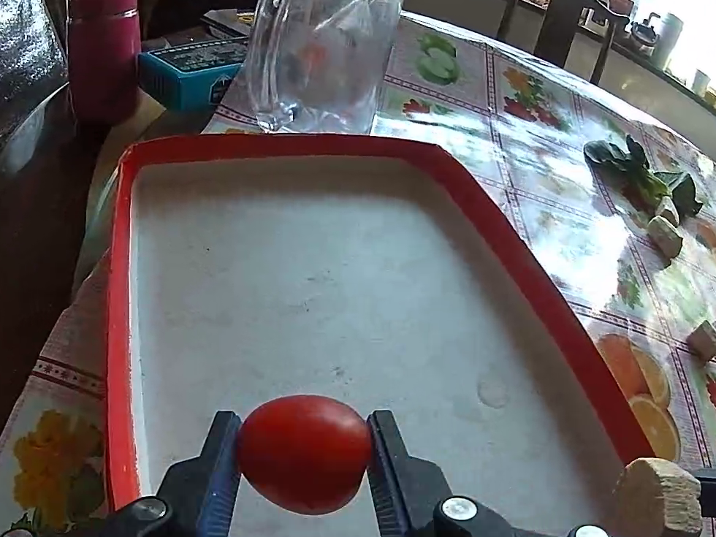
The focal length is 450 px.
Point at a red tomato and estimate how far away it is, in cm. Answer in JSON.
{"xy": [304, 453], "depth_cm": 10.2}
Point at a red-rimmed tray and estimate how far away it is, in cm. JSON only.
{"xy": [267, 144], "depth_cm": 25.9}
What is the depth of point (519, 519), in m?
0.153
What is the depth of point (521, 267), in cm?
22.7
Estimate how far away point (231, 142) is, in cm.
25.1
